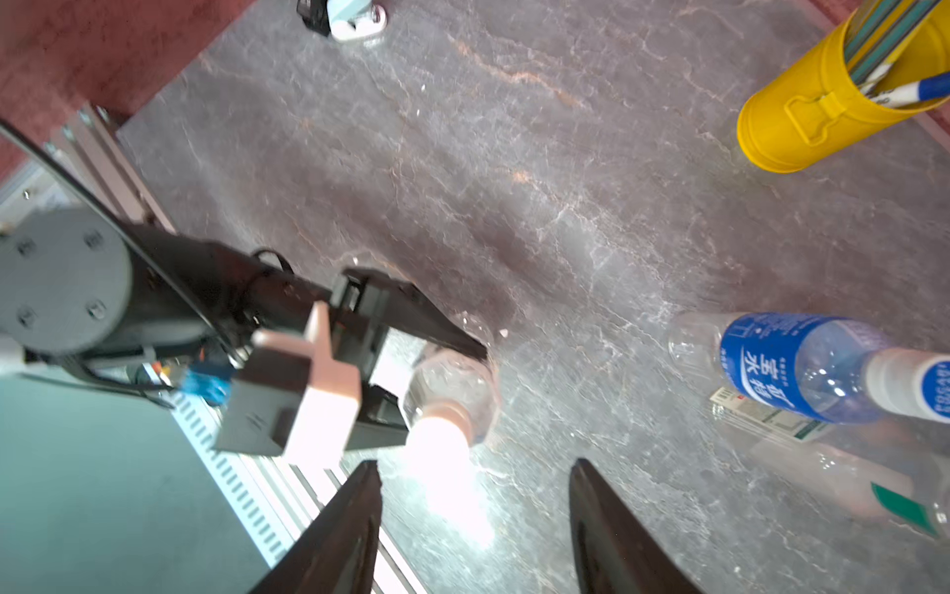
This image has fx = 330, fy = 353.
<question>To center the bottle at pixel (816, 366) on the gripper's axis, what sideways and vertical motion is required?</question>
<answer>20.3 centimeters right / 3.7 centimeters down</answer>
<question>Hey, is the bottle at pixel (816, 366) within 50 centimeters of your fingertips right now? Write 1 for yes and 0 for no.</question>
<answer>1</answer>
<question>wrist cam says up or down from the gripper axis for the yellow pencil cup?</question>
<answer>up</answer>
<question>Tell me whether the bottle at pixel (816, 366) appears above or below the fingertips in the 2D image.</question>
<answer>above</answer>
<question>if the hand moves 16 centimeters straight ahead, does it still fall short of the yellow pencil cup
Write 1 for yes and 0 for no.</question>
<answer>1</answer>
